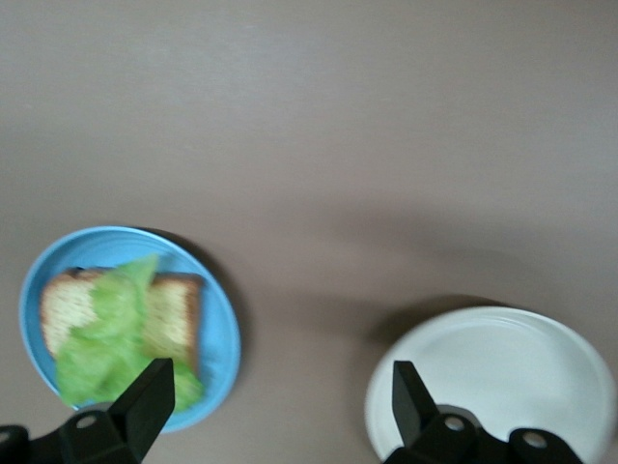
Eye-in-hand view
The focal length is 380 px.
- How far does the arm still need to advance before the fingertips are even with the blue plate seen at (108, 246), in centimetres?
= 16.2
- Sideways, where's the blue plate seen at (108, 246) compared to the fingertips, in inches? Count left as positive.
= 6.4
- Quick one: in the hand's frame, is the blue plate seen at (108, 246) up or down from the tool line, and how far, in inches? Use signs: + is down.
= -1.2
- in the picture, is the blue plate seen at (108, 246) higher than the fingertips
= yes
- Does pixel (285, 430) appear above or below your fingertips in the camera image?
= below
